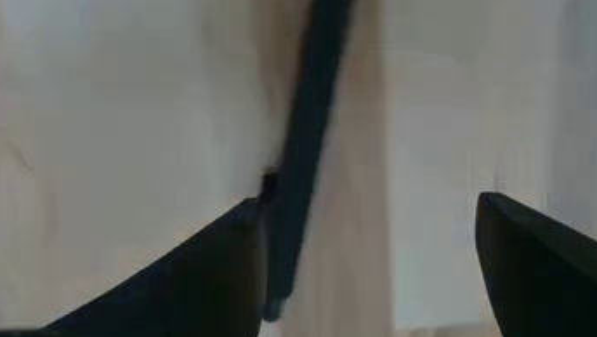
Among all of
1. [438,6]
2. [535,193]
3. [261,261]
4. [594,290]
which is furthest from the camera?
[535,193]

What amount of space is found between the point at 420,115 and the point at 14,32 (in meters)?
0.098

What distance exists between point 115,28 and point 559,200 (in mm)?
123

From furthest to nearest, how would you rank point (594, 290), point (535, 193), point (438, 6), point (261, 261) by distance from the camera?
point (535, 193)
point (438, 6)
point (261, 261)
point (594, 290)

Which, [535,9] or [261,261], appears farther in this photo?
[535,9]

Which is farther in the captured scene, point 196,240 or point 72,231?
point 72,231

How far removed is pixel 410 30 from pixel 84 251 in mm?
103

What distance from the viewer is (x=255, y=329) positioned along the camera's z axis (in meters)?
0.098

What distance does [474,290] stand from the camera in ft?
0.537

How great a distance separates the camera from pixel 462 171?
0.482 ft

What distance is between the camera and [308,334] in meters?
0.169

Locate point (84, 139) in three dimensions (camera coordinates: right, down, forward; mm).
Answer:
(-53, -7, 141)

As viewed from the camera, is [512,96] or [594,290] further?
[512,96]

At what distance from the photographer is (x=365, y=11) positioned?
128 millimetres

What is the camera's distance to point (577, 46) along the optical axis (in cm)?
13.3

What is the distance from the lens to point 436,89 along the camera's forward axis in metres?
0.137

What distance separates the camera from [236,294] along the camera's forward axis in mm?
83

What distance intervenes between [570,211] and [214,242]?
11.1 cm

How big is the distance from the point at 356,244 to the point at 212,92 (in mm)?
57

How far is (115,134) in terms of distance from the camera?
14.0 cm

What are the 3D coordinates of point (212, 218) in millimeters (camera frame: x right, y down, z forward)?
(-23, 13, 151)

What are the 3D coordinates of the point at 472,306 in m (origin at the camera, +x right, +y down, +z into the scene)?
(0.051, 0.040, 0.166)

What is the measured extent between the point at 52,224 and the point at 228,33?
70 millimetres
